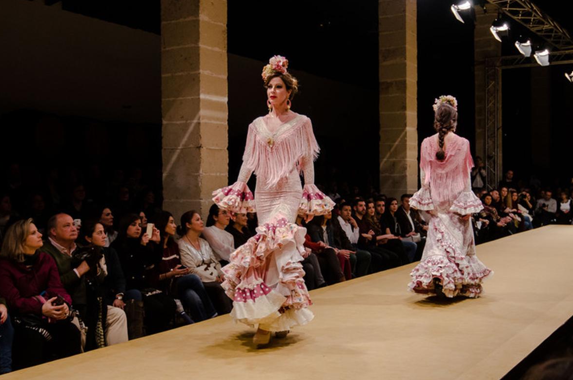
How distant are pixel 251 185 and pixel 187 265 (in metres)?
5.81

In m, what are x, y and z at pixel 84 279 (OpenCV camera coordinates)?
(-1.15, 0.51, 3.79)

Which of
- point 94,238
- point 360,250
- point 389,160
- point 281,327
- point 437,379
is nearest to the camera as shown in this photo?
point 437,379

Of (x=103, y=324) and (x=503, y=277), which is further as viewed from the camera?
(x=503, y=277)

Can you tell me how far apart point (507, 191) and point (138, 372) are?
9.15 meters

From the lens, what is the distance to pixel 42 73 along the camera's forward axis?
24.9 ft

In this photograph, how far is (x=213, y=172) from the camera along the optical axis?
606 centimetres

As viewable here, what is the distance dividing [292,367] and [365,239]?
4.02m

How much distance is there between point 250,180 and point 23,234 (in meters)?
7.25

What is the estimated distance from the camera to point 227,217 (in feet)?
16.5

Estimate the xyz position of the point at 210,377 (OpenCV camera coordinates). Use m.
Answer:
(-0.33, 0.80, 2.87)

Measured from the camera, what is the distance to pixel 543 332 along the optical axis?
351cm

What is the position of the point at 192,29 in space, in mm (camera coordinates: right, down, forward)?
(-839, -1436, 5950)

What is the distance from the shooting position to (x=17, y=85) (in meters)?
7.31

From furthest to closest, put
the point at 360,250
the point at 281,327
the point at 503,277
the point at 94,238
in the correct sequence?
the point at 360,250 → the point at 503,277 → the point at 94,238 → the point at 281,327

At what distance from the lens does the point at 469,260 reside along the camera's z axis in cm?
451

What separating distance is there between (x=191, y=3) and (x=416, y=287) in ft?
10.6

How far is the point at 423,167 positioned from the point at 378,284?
43.5 inches

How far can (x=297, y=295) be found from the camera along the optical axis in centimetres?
335

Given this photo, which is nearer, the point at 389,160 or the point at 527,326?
the point at 527,326

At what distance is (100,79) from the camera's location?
27.4 feet

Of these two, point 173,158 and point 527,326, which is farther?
point 173,158

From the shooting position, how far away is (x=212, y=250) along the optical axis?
4.91m
